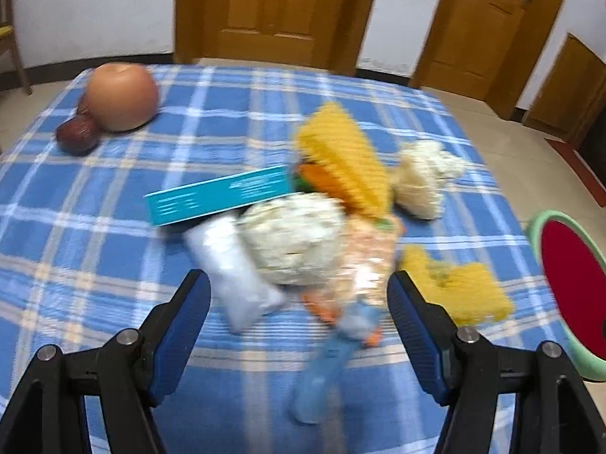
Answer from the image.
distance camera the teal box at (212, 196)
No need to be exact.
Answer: 17 centimeters
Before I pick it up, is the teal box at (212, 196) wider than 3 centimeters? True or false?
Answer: False
